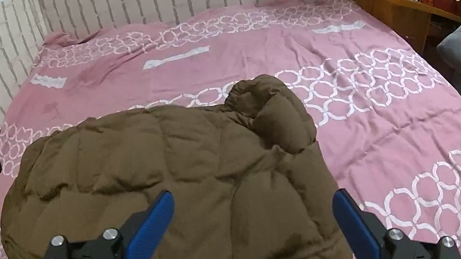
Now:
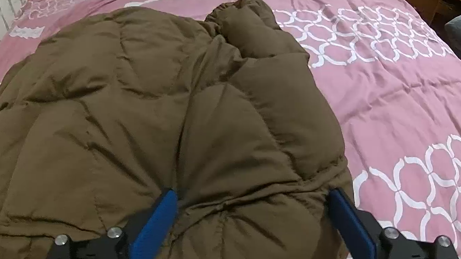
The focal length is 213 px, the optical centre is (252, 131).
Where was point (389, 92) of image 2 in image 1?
[381, 137]
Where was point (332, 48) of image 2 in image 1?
[334, 104]
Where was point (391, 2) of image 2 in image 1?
[383, 41]
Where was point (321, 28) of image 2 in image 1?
[324, 84]
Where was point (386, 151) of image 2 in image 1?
[378, 187]
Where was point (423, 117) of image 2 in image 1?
[411, 153]
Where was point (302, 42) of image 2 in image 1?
[309, 103]
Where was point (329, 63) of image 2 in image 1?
[332, 119]
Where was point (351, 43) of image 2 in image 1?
[350, 96]
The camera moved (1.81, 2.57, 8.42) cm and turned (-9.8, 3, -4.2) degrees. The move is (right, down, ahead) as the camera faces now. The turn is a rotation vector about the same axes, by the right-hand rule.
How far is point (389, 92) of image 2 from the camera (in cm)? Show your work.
In image 1: (381, 137)
Lens distortion: too large to triangulate
Estimated depth ~ 25.3 cm
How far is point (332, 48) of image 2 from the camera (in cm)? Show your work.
In image 1: (334, 104)
Lens distortion: too large to triangulate
Estimated depth ~ 31.2 cm
